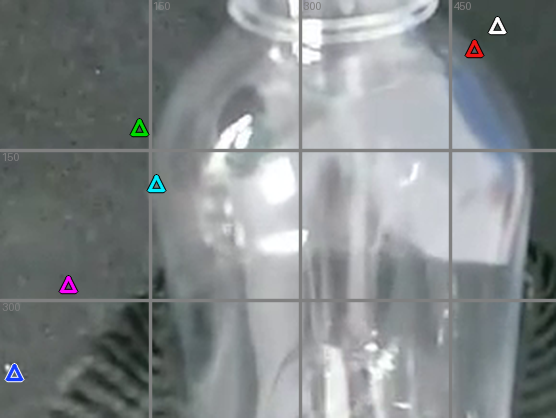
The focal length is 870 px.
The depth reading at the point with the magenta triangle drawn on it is 0.19 m.
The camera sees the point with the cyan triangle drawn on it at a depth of 0.19 m.
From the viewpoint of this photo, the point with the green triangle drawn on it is 0.19 m away.
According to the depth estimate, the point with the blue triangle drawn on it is 0.20 m from the camera.
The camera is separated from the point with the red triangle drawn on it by 0.18 m.
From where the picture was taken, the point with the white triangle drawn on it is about 0.18 m away.
